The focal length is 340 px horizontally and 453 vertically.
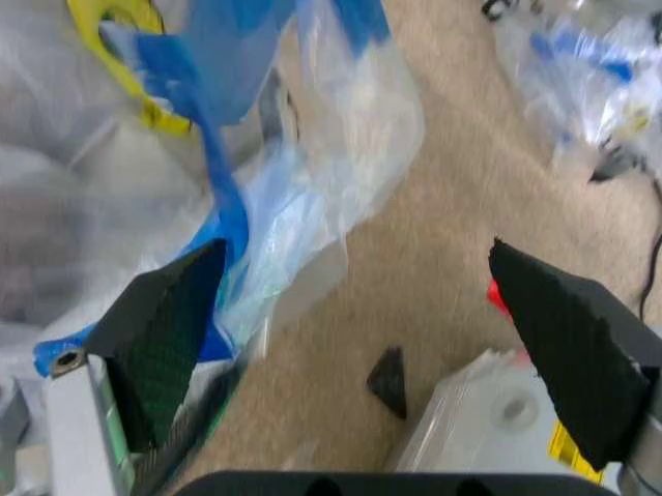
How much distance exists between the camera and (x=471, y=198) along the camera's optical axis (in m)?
0.53

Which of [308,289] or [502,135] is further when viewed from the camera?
[502,135]

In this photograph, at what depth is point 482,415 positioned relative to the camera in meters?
0.27

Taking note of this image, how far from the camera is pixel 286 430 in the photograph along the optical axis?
1.173ft

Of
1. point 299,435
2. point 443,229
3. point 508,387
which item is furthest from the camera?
point 443,229

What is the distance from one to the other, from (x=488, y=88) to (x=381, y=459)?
0.51m

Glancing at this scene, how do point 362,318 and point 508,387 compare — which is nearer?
point 508,387

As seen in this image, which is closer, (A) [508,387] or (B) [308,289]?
(A) [508,387]

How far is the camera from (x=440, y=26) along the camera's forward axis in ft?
2.01

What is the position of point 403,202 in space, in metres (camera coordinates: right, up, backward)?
(0.105, 0.049, -0.483)

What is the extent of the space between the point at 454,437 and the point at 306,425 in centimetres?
15.8

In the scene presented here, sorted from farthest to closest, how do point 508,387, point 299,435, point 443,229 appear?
point 443,229
point 299,435
point 508,387

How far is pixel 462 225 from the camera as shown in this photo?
506mm

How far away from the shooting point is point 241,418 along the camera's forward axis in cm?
35.1

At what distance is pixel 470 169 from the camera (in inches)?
21.23

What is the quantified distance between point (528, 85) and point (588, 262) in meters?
0.25

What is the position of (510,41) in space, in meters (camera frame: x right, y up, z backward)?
(0.318, 0.274, -0.594)

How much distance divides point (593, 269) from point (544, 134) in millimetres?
195

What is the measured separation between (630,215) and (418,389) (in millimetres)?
545

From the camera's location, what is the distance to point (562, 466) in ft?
0.70

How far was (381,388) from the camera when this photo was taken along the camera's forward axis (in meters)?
0.40

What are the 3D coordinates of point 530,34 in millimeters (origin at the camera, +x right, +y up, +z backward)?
(338, 270, -565)

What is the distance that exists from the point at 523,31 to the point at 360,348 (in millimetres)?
504
